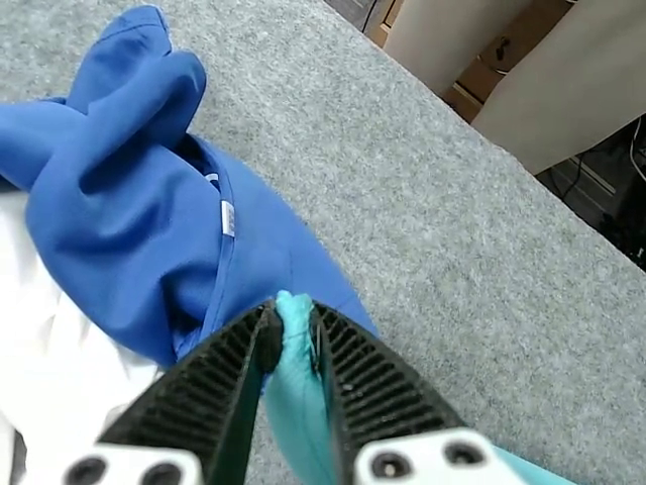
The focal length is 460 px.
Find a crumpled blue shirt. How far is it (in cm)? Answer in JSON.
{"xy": [122, 202], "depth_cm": 18.4}
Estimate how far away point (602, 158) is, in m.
1.38
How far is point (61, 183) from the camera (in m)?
0.17
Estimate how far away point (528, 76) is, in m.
0.51
